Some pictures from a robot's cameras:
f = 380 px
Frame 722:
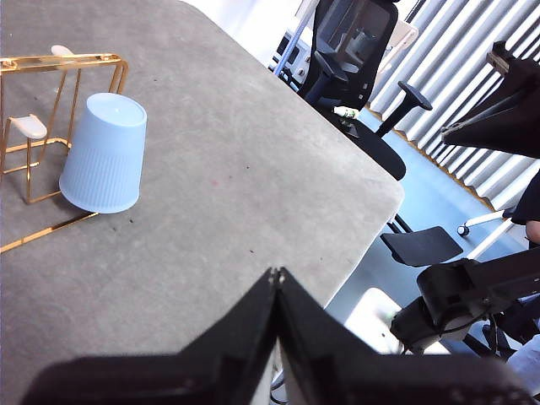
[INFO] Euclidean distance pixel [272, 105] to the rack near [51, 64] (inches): 22
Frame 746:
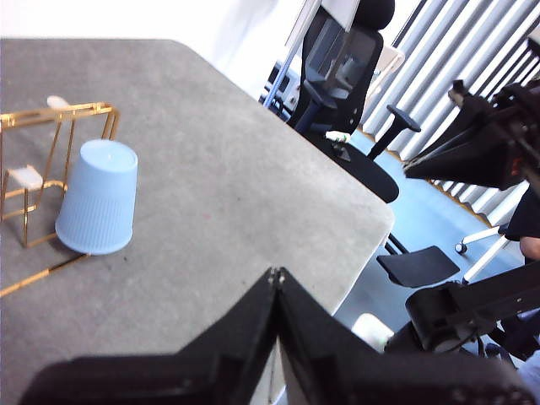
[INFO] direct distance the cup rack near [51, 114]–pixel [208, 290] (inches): 11
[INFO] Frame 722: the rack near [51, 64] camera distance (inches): 14
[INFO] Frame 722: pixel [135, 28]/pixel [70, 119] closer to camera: pixel [70, 119]
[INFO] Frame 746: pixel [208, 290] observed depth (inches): 20
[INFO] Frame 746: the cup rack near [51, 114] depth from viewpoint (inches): 15
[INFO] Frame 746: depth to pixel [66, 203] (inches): 16
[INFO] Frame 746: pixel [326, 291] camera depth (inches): 24
